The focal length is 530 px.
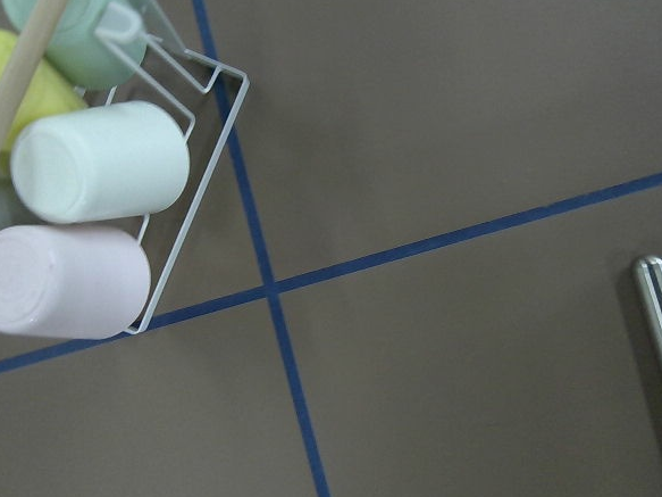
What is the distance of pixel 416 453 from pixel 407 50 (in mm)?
332

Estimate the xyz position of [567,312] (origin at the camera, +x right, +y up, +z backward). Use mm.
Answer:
(191, -52, -431)

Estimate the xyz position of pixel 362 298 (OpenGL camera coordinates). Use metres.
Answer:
(0.026, -0.041, -0.435)

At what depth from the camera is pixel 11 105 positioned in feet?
0.900

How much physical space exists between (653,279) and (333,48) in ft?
1.049

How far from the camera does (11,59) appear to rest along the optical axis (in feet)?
0.887

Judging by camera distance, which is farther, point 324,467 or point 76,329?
point 324,467

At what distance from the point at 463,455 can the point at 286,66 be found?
35.2 cm

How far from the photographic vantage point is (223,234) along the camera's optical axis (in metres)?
0.441

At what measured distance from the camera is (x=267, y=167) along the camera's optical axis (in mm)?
444

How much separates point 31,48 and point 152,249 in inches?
7.85

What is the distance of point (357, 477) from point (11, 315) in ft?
0.933

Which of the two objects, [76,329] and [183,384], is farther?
[183,384]

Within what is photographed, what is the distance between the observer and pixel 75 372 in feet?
1.433

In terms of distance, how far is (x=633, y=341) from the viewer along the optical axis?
429 millimetres

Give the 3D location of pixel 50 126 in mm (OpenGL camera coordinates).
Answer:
(-153, 66, -285)

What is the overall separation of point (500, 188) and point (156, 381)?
12.84 inches

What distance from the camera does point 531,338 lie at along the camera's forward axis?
0.430 m

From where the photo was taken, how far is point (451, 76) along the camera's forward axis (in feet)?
1.458

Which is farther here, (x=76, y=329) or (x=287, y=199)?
(x=287, y=199)

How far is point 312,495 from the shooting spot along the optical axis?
42.7 centimetres
